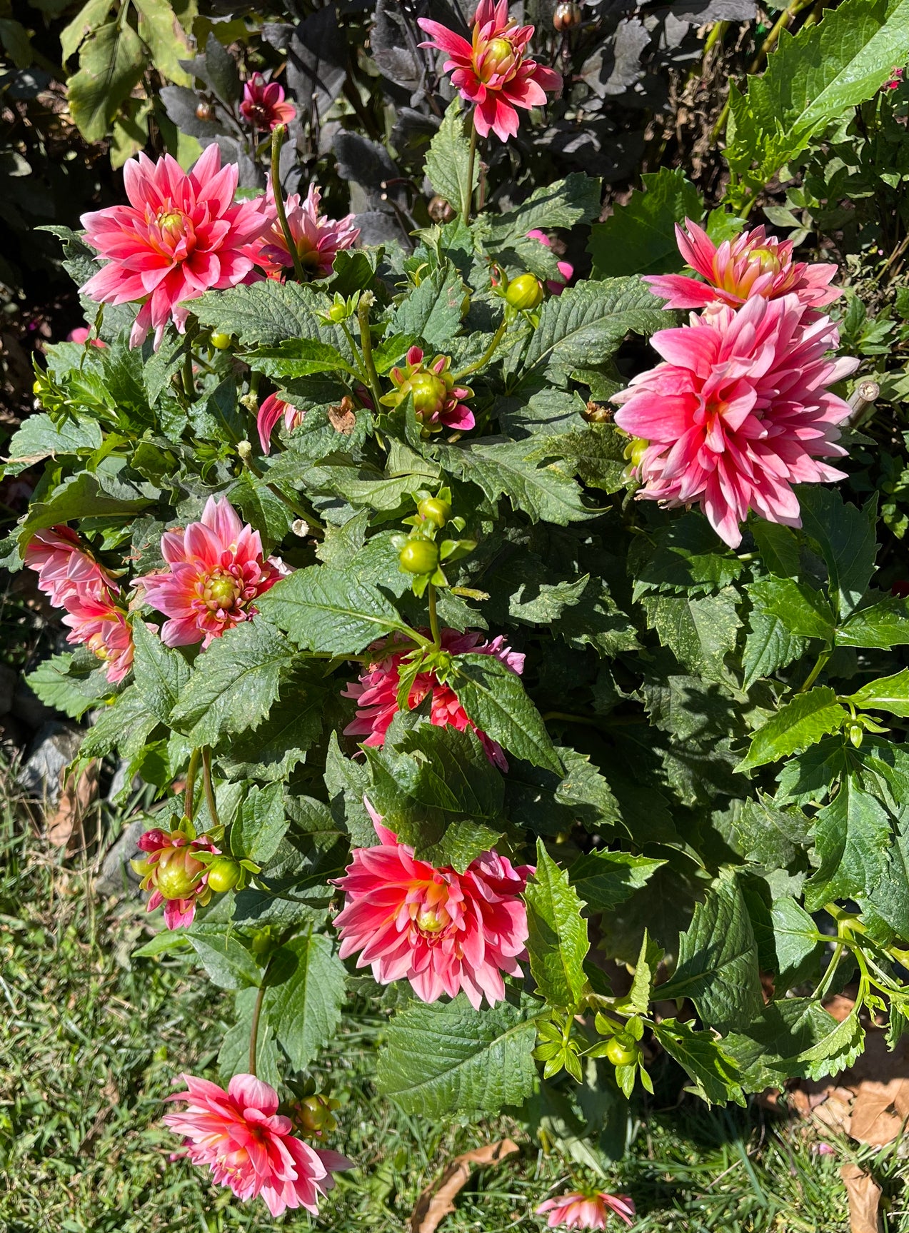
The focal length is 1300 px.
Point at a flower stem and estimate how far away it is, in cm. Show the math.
Pixel: (280, 200)
Edges: (275, 127), (298, 281)
Apparent size = sqrt((298 - 275)**2 + (281 - 127)**2) = 156 px
Actual size ~ 8.1 cm
Depth = focal length * actual size / apparent size = 1300 * 8.1 / 156 = 67.5 cm
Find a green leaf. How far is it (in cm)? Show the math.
Pixel: (555, 934)
Edges: (542, 839), (565, 1009)
Apparent size = sqrt((565 - 542)**2 + (1009 - 839)**2) = 172 px
Actual size ~ 8.9 cm
Depth = focal length * actual size / apparent size = 1300 * 8.9 / 172 = 67.3 cm
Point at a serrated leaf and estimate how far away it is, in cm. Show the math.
Pixel: (458, 1058)
Edges: (379, 1067), (532, 1051)
Apparent size = sqrt((532 - 379)**2 + (1067 - 1051)**2) = 154 px
Actual size ~ 8.8 cm
Depth = focal length * actual size / apparent size = 1300 * 8.8 / 154 = 74.3 cm
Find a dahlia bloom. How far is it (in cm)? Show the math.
Pixel: (737, 413)
Edges: (669, 505), (814, 312)
Apparent size = sqrt((814 - 669)**2 + (505 - 312)**2) = 241 px
Actual size ~ 12.1 cm
Depth = focal length * actual size / apparent size = 1300 * 12.1 / 241 = 65.3 cm
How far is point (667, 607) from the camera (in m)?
0.771
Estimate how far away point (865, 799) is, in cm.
73.5
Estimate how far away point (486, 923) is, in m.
0.703
